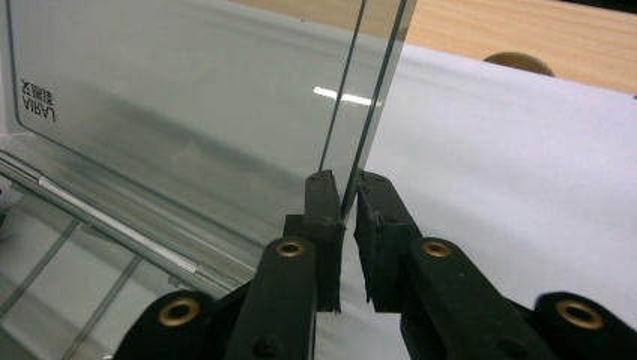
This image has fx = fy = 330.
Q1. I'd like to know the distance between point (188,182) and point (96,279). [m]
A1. It comes to 0.068 m.

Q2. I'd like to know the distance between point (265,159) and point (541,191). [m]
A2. It comes to 0.139 m.

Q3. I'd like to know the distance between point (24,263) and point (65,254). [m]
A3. It comes to 0.023 m.

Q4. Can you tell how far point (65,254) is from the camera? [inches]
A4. Point (65,254) sits about 6.9 in away.

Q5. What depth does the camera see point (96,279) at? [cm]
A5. Somewhere near 16.8 cm.

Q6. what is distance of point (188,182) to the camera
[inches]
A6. 7.1 in from the camera.

